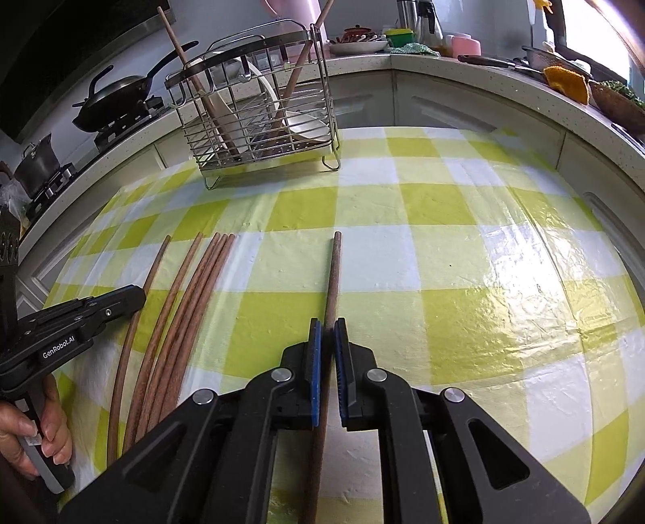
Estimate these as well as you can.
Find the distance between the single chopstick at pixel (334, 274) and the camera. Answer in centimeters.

15.9 cm

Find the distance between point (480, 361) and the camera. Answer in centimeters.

10.8 cm

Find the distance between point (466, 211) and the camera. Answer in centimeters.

18.0 cm

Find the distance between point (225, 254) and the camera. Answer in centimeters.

18.8 cm

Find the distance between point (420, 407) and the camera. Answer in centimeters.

6.6 cm

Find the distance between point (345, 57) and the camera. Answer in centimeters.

40.9 cm

